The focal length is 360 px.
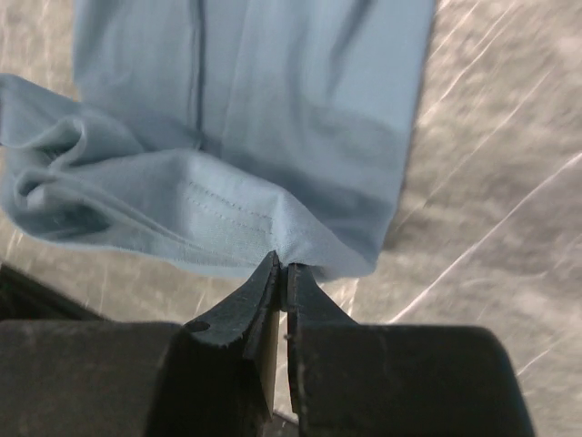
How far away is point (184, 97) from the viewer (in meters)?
0.251

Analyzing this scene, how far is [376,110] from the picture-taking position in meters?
0.209

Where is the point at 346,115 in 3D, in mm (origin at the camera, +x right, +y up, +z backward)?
(29, 61, -216)

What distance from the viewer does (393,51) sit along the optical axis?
0.197m

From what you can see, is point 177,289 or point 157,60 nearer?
point 157,60

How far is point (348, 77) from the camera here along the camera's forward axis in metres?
0.208

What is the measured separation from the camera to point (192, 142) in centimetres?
25.3

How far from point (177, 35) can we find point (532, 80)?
0.719ft

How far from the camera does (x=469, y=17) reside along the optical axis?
18.8cm

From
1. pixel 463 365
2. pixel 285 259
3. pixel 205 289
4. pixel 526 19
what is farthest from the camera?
pixel 205 289

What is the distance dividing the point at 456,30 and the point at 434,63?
0.062ft

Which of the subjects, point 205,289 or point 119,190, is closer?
point 119,190

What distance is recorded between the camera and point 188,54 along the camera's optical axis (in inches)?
9.56

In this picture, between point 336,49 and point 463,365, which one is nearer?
point 463,365

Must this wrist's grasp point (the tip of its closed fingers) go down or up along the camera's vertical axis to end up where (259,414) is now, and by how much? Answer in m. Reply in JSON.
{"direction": "down", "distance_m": 0.023}

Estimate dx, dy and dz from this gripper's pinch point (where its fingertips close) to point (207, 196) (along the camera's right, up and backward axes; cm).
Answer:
(-4.3, 2.9, -4.2)

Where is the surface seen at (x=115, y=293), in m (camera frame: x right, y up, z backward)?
(-0.171, -0.072, -0.334)

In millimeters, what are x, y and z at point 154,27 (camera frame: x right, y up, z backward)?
(-101, 132, -248)

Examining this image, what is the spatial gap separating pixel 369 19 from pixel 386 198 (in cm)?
10.2

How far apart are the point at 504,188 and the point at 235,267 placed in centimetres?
15.7

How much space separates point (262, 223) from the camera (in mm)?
165

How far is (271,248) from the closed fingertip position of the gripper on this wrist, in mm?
10

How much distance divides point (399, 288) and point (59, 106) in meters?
0.230

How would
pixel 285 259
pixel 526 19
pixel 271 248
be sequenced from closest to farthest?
pixel 285 259
pixel 271 248
pixel 526 19

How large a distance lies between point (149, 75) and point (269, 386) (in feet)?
0.808

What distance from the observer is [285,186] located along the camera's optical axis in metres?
0.239

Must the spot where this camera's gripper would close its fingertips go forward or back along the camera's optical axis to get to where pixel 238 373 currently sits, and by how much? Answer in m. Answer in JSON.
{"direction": "back", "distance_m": 0.097}
